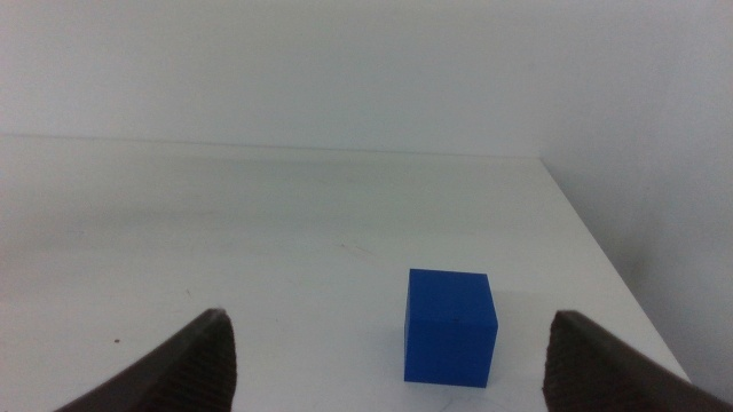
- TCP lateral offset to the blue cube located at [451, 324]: 0.041 m right.
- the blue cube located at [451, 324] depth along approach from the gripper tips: 0.146 m.
